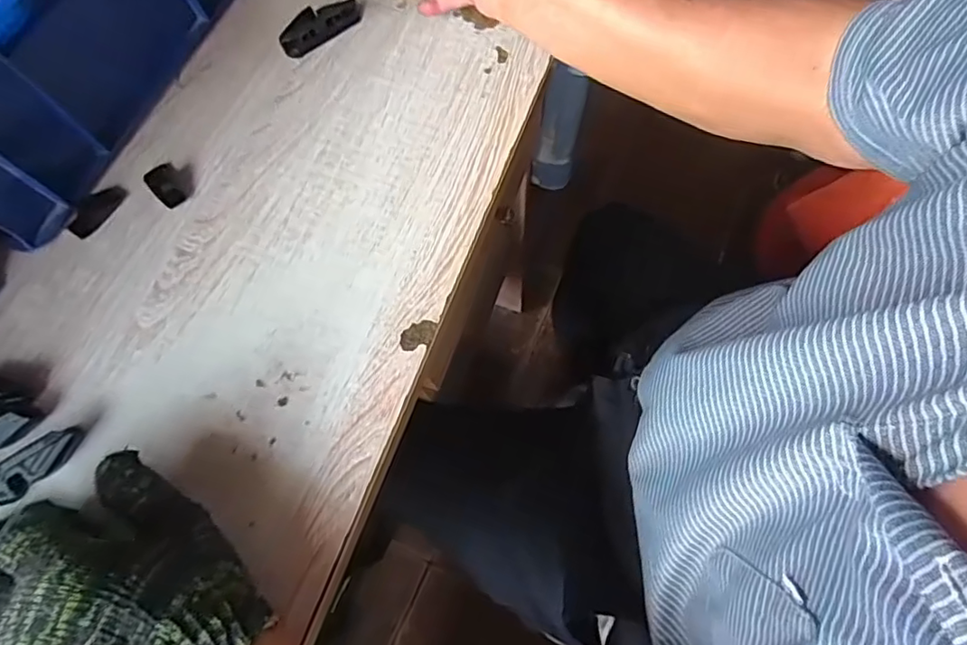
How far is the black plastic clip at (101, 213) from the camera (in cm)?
43.3
